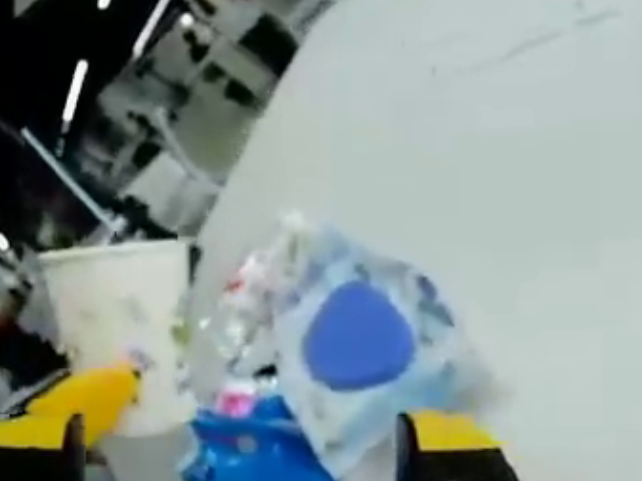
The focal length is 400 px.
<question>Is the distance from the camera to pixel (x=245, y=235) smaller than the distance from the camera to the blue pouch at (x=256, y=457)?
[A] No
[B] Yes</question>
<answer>[A] No</answer>
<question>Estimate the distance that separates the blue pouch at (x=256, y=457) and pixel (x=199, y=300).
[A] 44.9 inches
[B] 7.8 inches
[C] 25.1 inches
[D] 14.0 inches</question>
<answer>[D] 14.0 inches</answer>
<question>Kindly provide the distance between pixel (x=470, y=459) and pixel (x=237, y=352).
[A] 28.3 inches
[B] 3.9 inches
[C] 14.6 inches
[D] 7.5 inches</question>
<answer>[C] 14.6 inches</answer>
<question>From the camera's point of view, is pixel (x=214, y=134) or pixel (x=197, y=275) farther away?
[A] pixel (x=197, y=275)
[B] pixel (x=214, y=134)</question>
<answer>[B] pixel (x=214, y=134)</answer>
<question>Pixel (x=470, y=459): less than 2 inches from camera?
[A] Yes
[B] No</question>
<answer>[B] No</answer>
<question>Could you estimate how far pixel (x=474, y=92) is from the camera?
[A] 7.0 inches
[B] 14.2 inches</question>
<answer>[B] 14.2 inches</answer>
